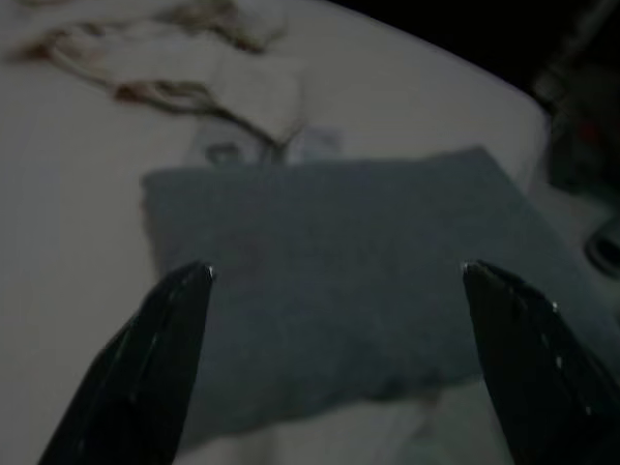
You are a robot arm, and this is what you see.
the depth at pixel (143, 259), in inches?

17.4 in.

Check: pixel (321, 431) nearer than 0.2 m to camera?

No.

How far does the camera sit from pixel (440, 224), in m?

0.375 m.

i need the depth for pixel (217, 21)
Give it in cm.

62.3 cm.

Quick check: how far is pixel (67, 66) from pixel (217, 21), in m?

0.231 m.

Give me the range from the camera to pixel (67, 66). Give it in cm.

62.7 cm.

